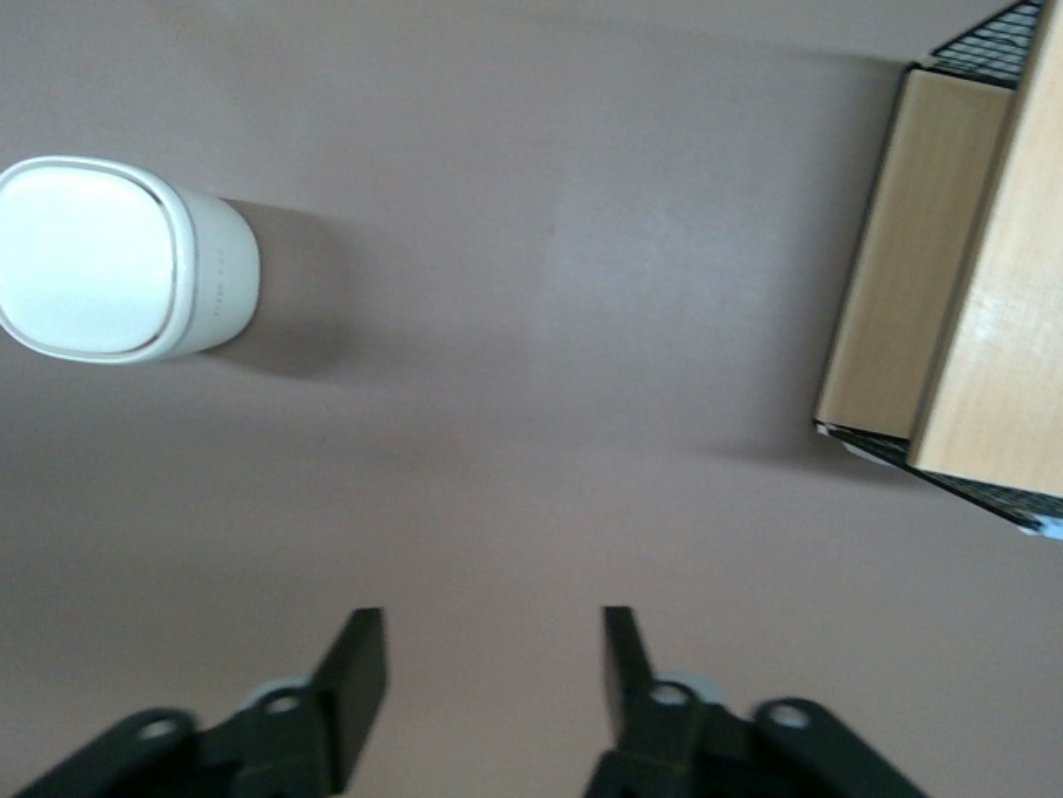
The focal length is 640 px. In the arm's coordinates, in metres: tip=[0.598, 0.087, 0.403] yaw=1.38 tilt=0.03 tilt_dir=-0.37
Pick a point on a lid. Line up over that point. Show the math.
Lid: pixel (87, 240)
Spot straight below the gripper: (532, 387)
Offset right in the picture ~ -0.275 m
Offset up in the picture ~ 0.120 m
Picture right, in the arm's axes = (cos(yaw), sin(yaw)) = (cos(1.38), sin(1.38)) = (0.190, 0.982)
Picture up, in the arm's axes = (-sin(yaw), cos(yaw)) = (-0.982, 0.190)
Move = offset right * picture right + offset up * picture up = -0.275 * (0.190, 0.982) + 0.120 * (-0.982, 0.190) = (-0.170, -0.247) m
New position = tip + move = (0.598, 0.087) + (-0.170, -0.247) = (0.428, -0.160) m
Distance to move = sqrt((-0.170)**2 + (-0.247)**2) = 0.300 m
Lined up already (within 0.02 m)? 0.300 >= 0.02, so no
